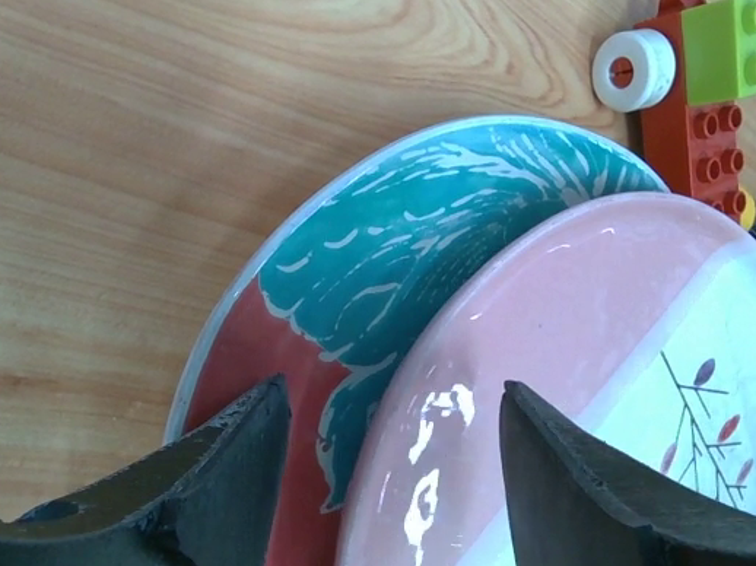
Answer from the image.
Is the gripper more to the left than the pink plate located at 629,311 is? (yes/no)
Yes
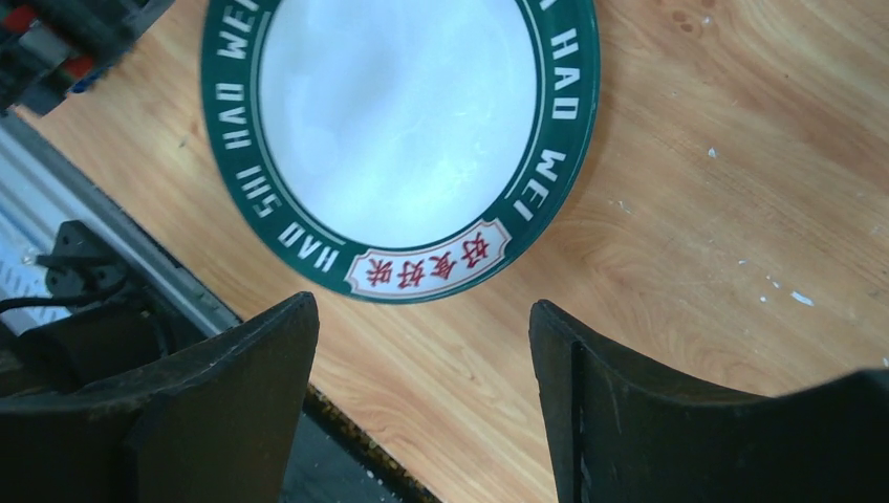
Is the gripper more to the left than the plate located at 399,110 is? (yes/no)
No
